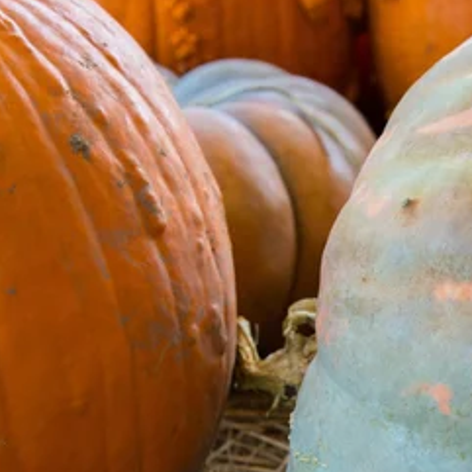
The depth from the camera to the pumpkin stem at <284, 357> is 841 mm.
